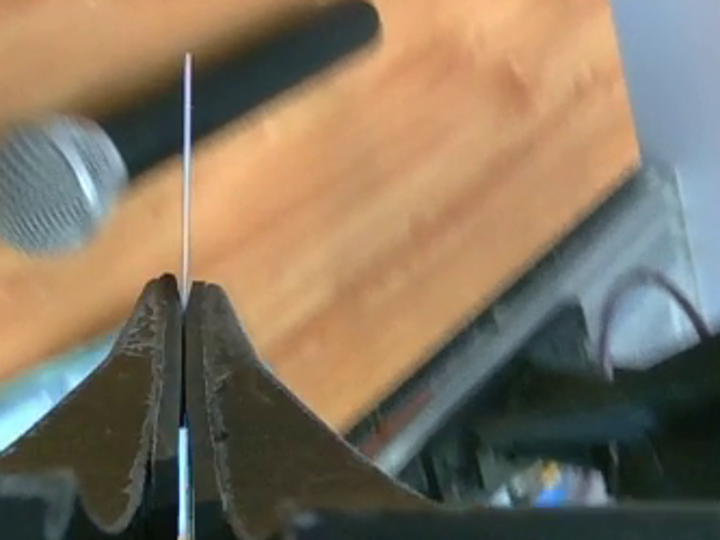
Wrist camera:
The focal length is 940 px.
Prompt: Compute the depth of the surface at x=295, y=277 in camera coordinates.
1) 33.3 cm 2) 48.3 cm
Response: 2) 48.3 cm

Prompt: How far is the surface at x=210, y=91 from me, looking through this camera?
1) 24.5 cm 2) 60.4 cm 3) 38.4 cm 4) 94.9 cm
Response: 3) 38.4 cm

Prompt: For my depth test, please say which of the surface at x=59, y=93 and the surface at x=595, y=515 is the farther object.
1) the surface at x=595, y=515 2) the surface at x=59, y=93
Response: 2) the surface at x=59, y=93

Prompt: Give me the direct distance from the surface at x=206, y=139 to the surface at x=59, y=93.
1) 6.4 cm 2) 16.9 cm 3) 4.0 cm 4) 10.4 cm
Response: 1) 6.4 cm

